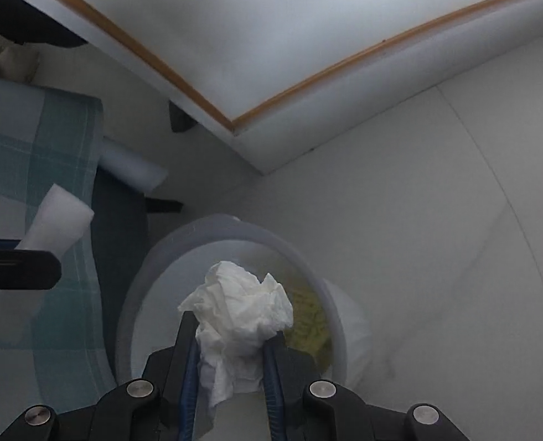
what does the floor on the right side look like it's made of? It looks like pale, smooth tiles.
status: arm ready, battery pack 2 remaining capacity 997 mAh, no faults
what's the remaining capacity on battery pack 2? 997 mAh
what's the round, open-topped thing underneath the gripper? It looks like a white waste bin with a liner.
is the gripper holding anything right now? Yes, it's holding a crumpled white tissue between its black fingers.
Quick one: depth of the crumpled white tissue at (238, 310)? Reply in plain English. The depth is 0.111 m.
